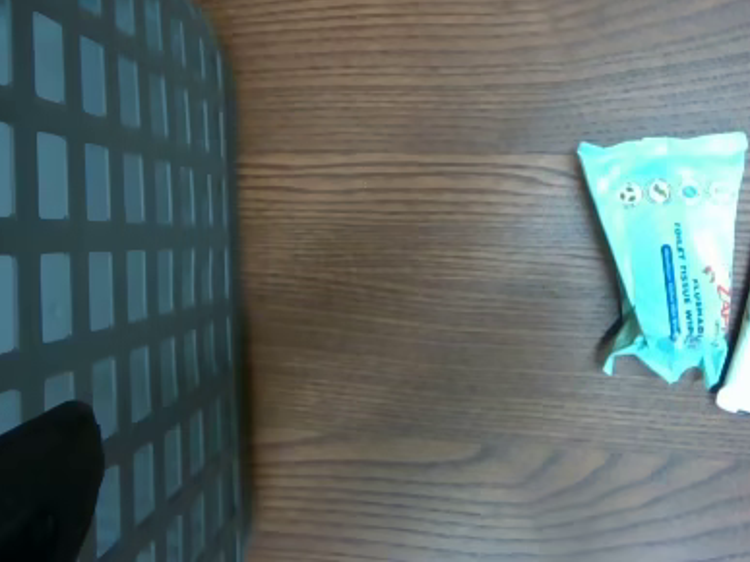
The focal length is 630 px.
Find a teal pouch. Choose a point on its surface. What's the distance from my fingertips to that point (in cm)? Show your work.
Where the fingertips would meet: pixel (415, 438), depth ~ 9.5 cm
Teal pouch: pixel (661, 181), depth ~ 31.5 cm
Ahead = object depth - fingertip depth = 31.5 - 9.5 = 22.0 cm
Right of the fingertips ~ 12.2 cm
Down from the fingertips ~ -5.1 cm
Straight-line distance = sqrt(ahead**2 + right**2 + down**2) = sqrt(22.0**2 + 12.2**2 + (-5.1)**2) = 25.7 cm
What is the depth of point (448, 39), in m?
0.363
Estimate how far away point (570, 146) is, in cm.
35.1
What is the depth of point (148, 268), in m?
0.248
